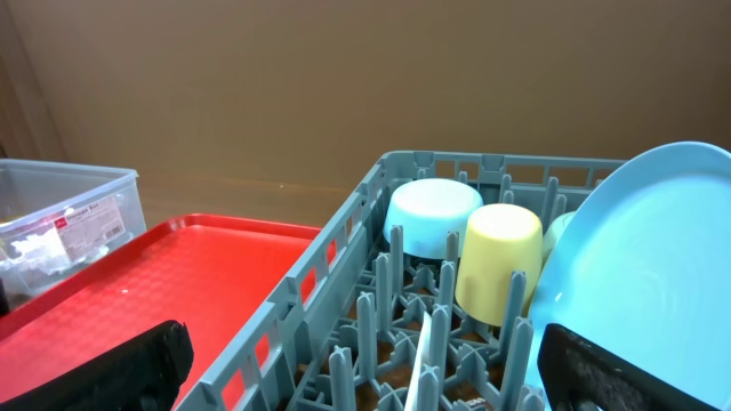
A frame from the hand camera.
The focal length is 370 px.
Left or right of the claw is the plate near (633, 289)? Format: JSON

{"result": "right"}

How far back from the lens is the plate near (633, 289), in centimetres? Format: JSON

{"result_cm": 22.7}

